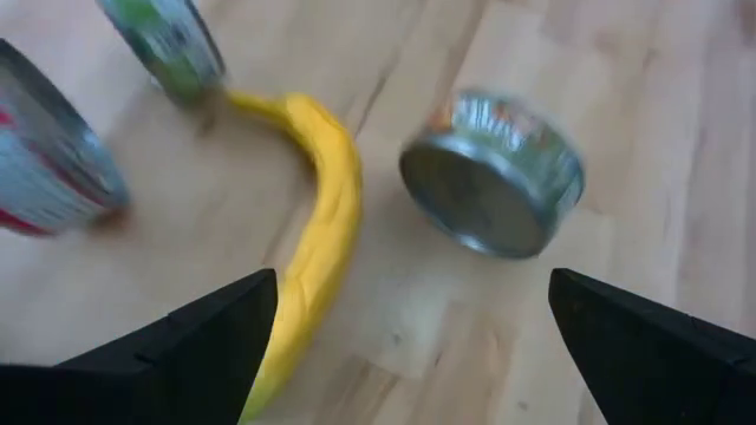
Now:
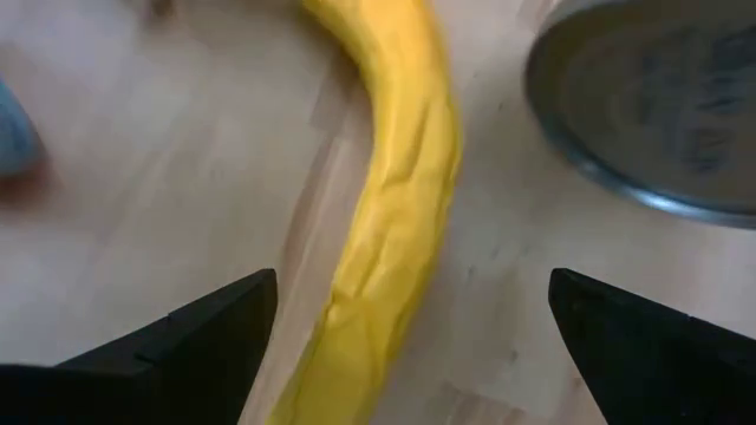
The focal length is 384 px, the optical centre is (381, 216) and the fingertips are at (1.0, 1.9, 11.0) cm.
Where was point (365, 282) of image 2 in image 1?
[302, 271]
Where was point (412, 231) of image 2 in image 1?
[330, 246]
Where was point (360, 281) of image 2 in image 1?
[300, 271]
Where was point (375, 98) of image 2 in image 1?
[318, 180]
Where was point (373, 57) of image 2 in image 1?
[320, 161]
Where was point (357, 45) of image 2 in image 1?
[312, 154]
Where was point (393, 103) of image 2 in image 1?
[326, 182]
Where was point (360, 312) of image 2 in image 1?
[298, 286]
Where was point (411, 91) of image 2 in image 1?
[335, 177]
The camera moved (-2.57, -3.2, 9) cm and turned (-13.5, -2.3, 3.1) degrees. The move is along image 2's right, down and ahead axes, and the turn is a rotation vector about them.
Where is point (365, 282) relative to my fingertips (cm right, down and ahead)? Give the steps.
In image 1: (302, 271)
Lens distortion: small
Without the rotation = (302, 271) rotated by (13.5, 2.3, -3.1) degrees = (319, 184)
Shift in y = 184 - 282 = -98 px
Pixels from centre = 184 - 216 = -32 px
Depth = (focal length * move down - pixels from centre * move ahead) / shift = (384 * (-3.2) - (-32) * 9) / (-98) = (-1228.8 - (-288)) / (-98) = -940.8 / (-98) = 9.6 cm
Right of the camera = (x - centre x) * depth / focal length = (365 - 381) * 9.6 / 384 = -0.4 cm
Down from the camera = (y - centre y) * depth / focal length = (282 - 216) * 9.6 / 384 = 1.7 cm
Offset = (right, down, depth) - fingertips = (-0.4, 1.7, 9.6) - (1.0, 1.9, 11.0) = (-1.4, -0.2, -1.4) cm
Is that point where the fingertips would close? yes
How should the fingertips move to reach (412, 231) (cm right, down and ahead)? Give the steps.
In image 1: (330, 246)
Lens distortion: small
Without the rotation = (330, 246) rotated by (13.5, 2.3, -3.1) degrees = (345, 157)
Shift in y = 157 - 231 = -74 px
Pixels from centre = 157 - 216 = -59 px
Depth = (focal length * move down - pixels from centre * move ahead) / shift = (384 * (-3.2) - (-59) * 9) / (-74) = (-1228.8 - (-531)) / (-74) = -697.8 / (-74) = 9.4 cm
Right of the camera = (x - centre x) * depth / focal length = (412 - 381) * 9.4 / 384 = 0.8 cm
Down from the camera = (y - centre y) * depth / focal length = (231 - 216) * 9.4 / 384 = 0.4 cm
Offset = (right, down, depth) - fingertips = (0.8, 0.4, 9.4) - (1.0, 1.9, 11.0) = (-0.2, -1.5, -1.6) cm
Is that point where the fingertips would close? no
